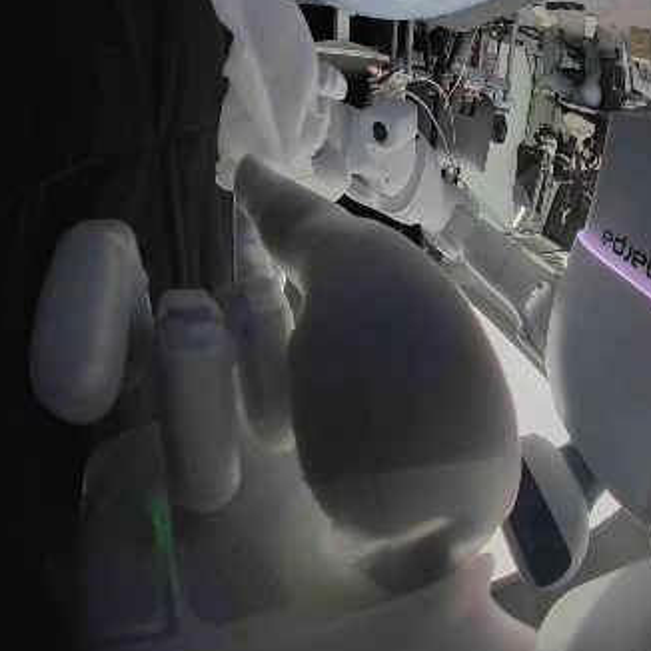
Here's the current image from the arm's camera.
Q: Out of point 218,52 and point 204,38, which one is the farther away?
A: point 218,52
Q: Out of point 194,62 and point 154,24, which one is the farther away?
A: point 194,62
Q: Out of point 206,96 and point 186,86, which one is the farther away?
A: point 206,96
Q: Compute the norm of the vector from point 218,52 to point 154,24.
A: 50.4 cm
Q: What distance separates point 170,188 from the camera?
A: 76.1 cm
Q: What is the distance between point 186,86 and point 206,96, measured point to point?
A: 17.2 cm
